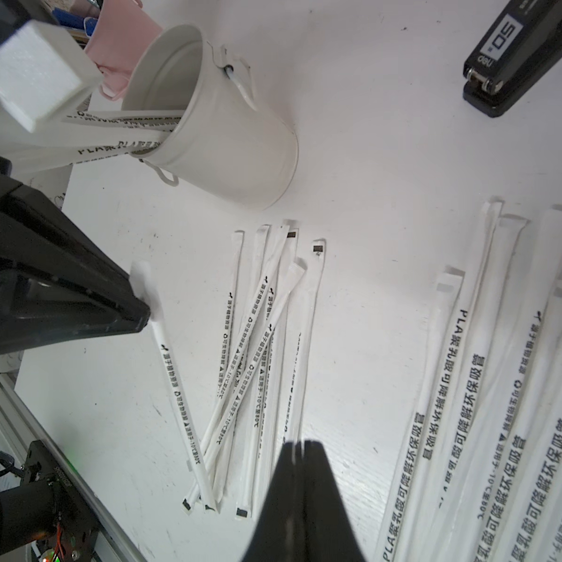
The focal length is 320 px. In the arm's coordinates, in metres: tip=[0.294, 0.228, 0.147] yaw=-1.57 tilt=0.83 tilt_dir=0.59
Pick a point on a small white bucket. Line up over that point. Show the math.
Small white bucket: at (232, 151)
Spot straight below the gripper: (408, 397)
Offset right in the image ≈ -0.100 m
Offset up in the image ≈ 0.164 m
Image right, in the arm's axes = (cos(yaw), sin(yaw)) = (cos(-1.57), sin(-1.57)) = (0.001, -1.000)
Image up, in the arm's axes = (-sin(yaw), cos(yaw)) = (1.000, 0.001)
Move = offset right * image right + offset up * image up = -0.100 * (0.001, -1.000) + 0.164 * (1.000, 0.001) = (0.164, 0.100) m
Goal = tip + move = (0.294, 0.228) + (0.164, 0.100) = (0.458, 0.328) m
Length of the move = sqrt(0.164^2 + 0.100^2) = 0.192 m
Lined up before moving (within 0.02 m)? 0.192 >= 0.02, so no
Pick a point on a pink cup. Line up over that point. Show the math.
Pink cup: at (126, 32)
Spot straight below the gripper: (408, 397)
Offset right in the image ≈ -0.235 m
Offset up in the image ≈ 0.319 m
Image right, in the arm's axes = (cos(yaw), sin(yaw)) = (cos(-1.57), sin(-1.57)) = (0.001, -1.000)
Image up, in the arm's axes = (-sin(yaw), cos(yaw)) = (1.000, 0.001)
Move = offset right * image right + offset up * image up = -0.235 * (0.001, -1.000) + 0.319 * (1.000, 0.001) = (0.319, 0.235) m
Goal = tip + move = (0.294, 0.228) + (0.319, 0.235) = (0.613, 0.463) m
Length of the move = sqrt(0.319^2 + 0.235^2) = 0.396 m
Lined up before moving (within 0.02 m)? 0.396 >= 0.02, so no
